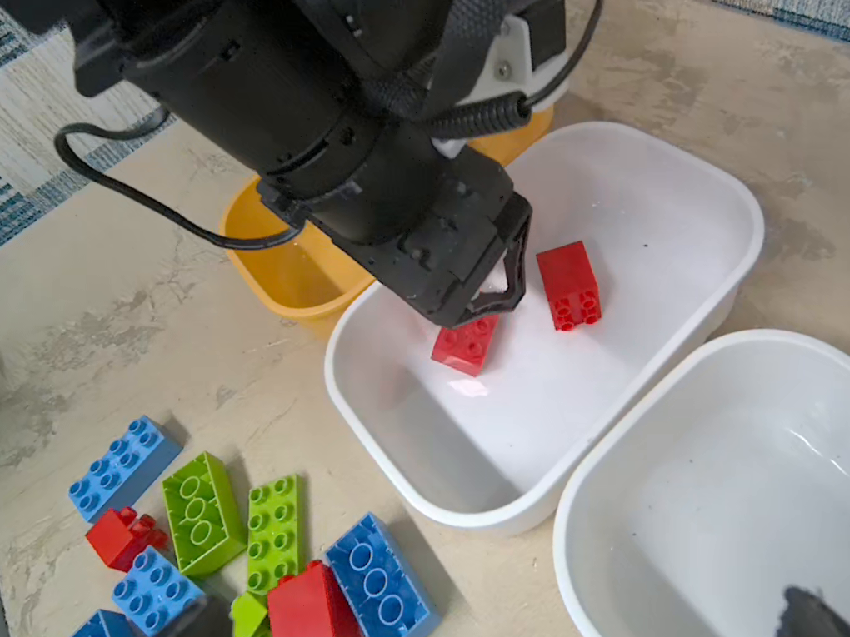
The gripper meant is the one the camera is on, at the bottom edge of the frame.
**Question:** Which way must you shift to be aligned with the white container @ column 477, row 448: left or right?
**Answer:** Left.

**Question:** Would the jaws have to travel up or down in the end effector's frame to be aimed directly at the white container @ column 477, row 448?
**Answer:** Down.

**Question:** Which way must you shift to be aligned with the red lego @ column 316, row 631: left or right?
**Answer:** Left.

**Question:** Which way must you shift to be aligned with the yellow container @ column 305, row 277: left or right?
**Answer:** Left.

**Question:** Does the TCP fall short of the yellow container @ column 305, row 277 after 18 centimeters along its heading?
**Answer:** Yep.

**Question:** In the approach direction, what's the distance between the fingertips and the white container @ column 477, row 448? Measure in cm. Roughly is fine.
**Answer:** 21 centimeters.

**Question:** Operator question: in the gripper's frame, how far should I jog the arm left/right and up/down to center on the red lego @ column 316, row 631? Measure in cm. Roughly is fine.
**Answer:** 9 centimeters to the left, then 17 centimeters down.

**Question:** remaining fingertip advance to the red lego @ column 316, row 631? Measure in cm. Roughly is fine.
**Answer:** 12 centimeters.

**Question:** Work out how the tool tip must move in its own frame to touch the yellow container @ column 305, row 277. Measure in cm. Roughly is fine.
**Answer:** 15 centimeters to the left, then 9 centimeters down, then 35 centimeters forward.

